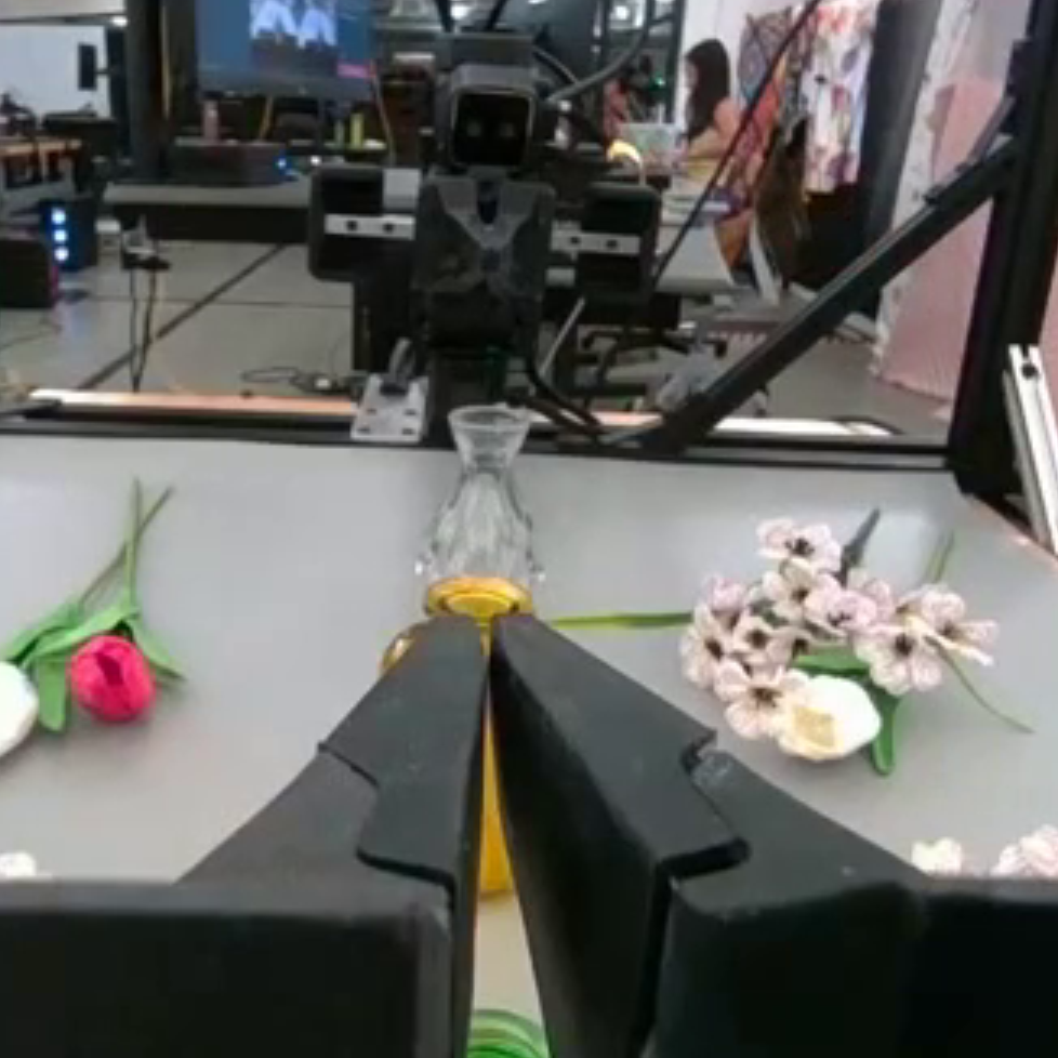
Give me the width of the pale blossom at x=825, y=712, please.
around 41 millimetres
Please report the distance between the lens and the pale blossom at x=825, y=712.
around 402 millimetres
